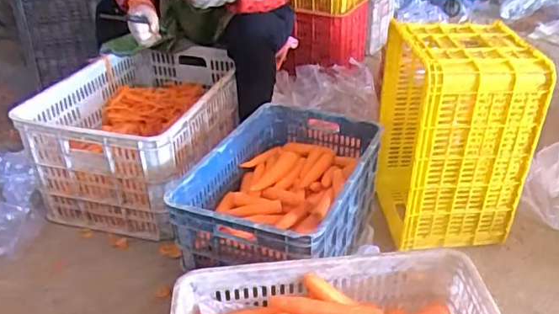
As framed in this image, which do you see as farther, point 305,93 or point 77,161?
point 305,93

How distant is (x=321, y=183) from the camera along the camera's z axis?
132.5 centimetres

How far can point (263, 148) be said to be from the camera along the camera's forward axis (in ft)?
4.929

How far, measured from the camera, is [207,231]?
1098 millimetres

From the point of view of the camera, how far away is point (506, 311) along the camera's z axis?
1.173m

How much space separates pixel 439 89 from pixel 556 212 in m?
0.692

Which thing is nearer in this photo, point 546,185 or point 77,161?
point 77,161

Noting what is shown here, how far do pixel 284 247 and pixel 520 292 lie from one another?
641 millimetres

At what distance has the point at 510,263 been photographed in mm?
1308

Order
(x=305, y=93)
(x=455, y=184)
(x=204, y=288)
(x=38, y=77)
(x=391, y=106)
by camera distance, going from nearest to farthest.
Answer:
(x=204, y=288), (x=455, y=184), (x=391, y=106), (x=305, y=93), (x=38, y=77)

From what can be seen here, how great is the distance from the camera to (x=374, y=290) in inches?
37.59

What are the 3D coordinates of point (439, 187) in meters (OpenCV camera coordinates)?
(0.399, 0.075, 1.235)

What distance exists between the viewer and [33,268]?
4.368 feet

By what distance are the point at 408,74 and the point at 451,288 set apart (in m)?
0.698

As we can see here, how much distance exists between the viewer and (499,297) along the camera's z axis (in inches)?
47.25

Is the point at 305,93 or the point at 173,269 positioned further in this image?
the point at 305,93

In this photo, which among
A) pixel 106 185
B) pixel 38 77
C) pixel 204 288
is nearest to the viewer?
pixel 204 288

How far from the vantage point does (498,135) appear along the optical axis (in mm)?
1174

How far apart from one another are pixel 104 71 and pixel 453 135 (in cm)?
108.8

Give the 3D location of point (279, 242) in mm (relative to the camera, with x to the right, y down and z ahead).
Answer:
(1, 173, 1031)

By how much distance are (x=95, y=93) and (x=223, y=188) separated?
580mm

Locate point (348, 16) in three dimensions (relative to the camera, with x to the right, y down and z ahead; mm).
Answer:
(298, -602, 2208)

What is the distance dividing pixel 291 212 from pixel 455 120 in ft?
1.461
